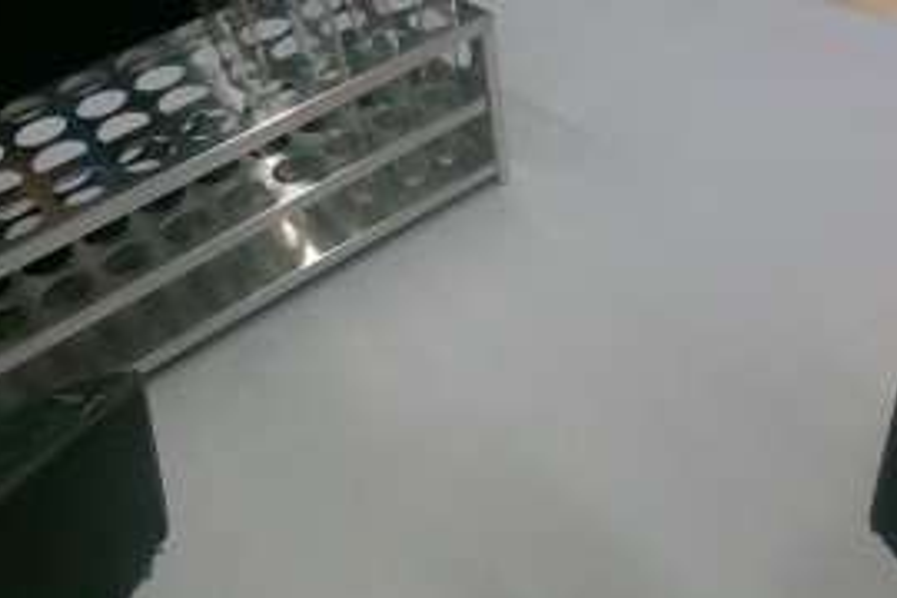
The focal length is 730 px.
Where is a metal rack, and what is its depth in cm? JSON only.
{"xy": [51, 244], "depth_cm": 22.1}
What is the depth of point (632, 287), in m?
0.269
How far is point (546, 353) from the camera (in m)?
0.255
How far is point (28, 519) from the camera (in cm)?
6.4
